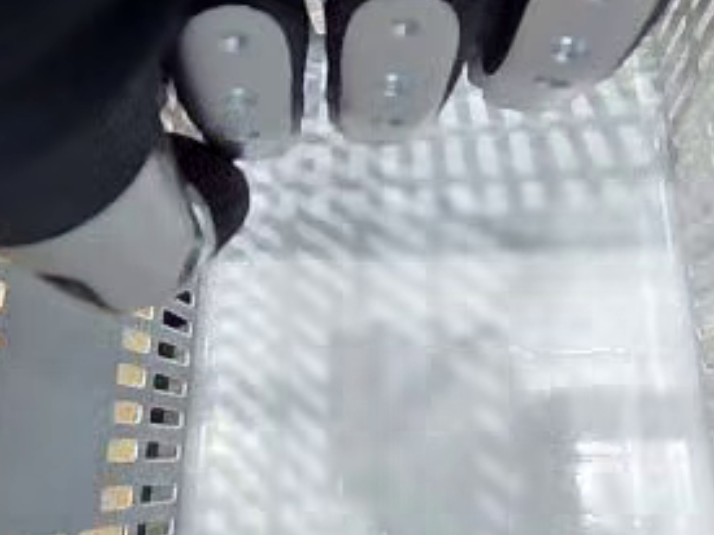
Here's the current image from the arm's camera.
Estimate how far the spot at x=442, y=266 lies from the spot at x=349, y=380 in the physical scene.

65 millimeters

Find the depth of the spot at x=484, y=320.

347 millimeters

For the log: distance between the spot at x=484, y=320 and the spot at x=268, y=123?

262 millimeters

